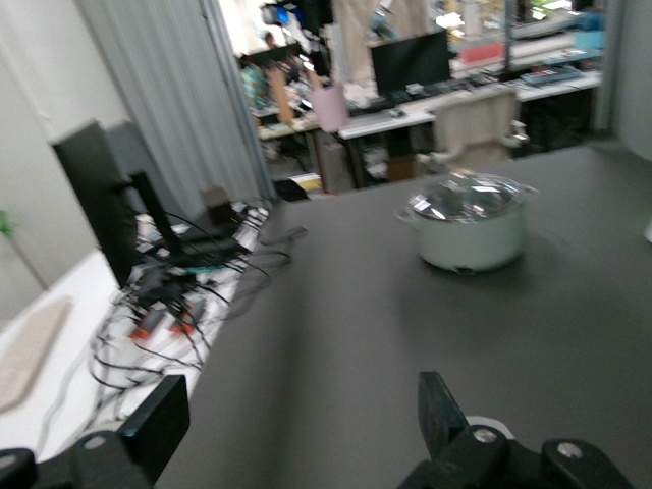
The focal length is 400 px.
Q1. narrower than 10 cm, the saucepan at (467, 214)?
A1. Nope.

